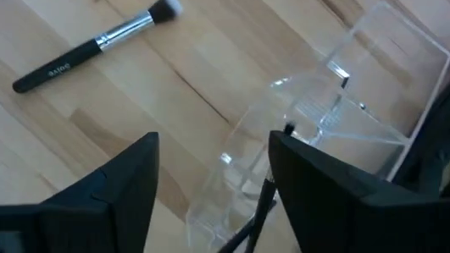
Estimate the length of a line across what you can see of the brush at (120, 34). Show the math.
True size ≈ 13.8 cm
Edge pixels: (19, 92), (178, 2)
Size in pixels = √((178 − 19)² + (92 − 2)²) = 183 px
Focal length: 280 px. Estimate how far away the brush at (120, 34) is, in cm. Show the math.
Distance from the camera = focal length × true size ÷ size in pixels = 280 × 13.8 ÷ 183 = 21.1 cm
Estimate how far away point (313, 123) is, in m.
0.231
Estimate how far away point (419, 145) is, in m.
0.225
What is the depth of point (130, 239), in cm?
7.0
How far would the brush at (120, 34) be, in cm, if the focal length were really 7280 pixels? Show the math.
Distance from the camera = focal length × true size ÷ size in pixels = 7280 × 13.8 ÷ 183 = 549.0 cm
